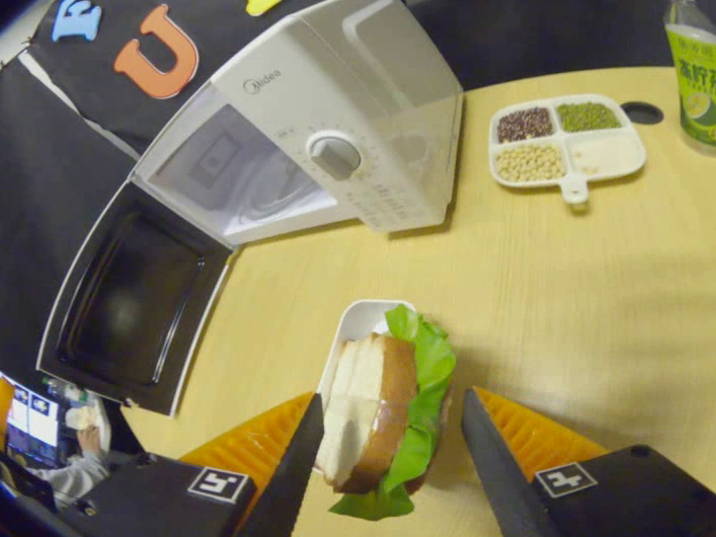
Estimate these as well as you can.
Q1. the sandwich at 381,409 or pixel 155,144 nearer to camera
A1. the sandwich at 381,409

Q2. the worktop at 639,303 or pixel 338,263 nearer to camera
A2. the worktop at 639,303

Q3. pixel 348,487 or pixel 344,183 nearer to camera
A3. pixel 348,487

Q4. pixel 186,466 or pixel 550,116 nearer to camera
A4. pixel 186,466

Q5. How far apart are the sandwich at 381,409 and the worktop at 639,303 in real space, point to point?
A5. 19.5 cm

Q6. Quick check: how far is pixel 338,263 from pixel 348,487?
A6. 28.3 cm

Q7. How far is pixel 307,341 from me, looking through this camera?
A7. 33.6 cm

